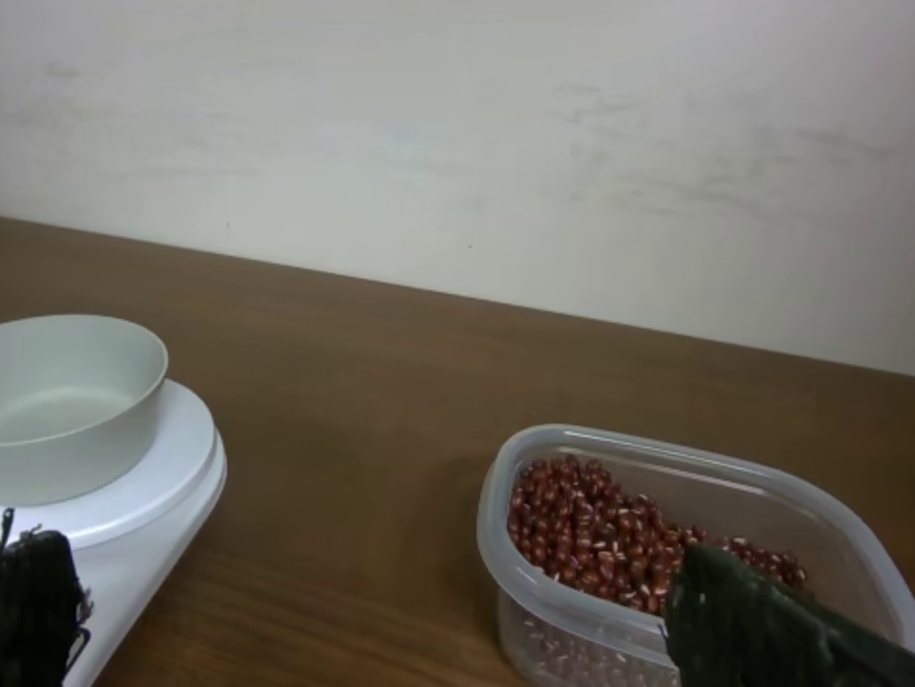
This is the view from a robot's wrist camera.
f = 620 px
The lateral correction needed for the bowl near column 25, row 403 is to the left.
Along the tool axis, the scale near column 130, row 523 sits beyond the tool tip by 155 millimetres.
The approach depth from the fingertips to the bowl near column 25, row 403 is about 229 millimetres.
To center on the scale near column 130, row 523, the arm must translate left.
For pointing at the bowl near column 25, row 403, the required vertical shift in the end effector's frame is down.
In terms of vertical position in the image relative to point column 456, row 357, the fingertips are further down.
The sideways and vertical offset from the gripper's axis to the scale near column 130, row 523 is 119 millimetres left and 126 millimetres down.
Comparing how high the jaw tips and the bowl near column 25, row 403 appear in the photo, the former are lower.
